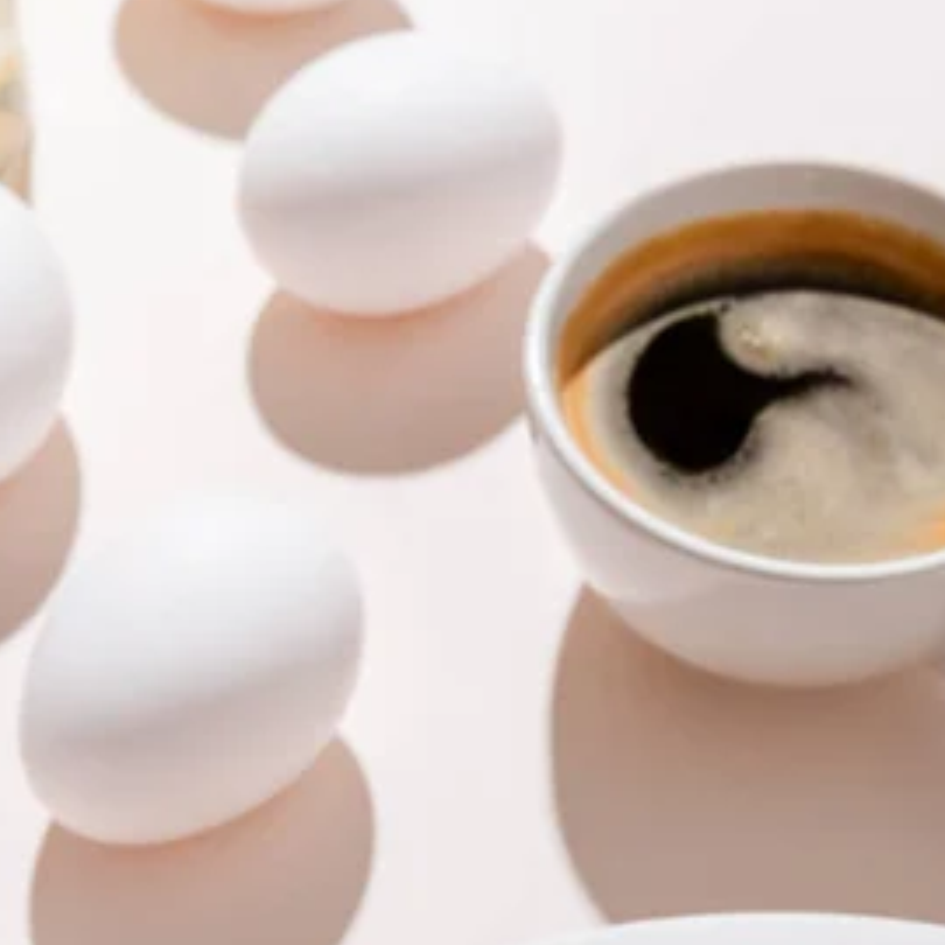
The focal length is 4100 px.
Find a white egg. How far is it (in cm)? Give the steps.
Pixel: (190, 670)
Endpoints: (50, 810), (327, 537)
Size in the image = sqrt((327 - 50)**2 + (810 - 537)**2) = 389 px
True size ~ 5.4 cm
Depth = focal length * true size / size in the image = 4100 * 5.4 / 389 = 56.9 cm
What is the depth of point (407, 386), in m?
0.644
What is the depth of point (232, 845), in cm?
59.3
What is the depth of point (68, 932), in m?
0.585
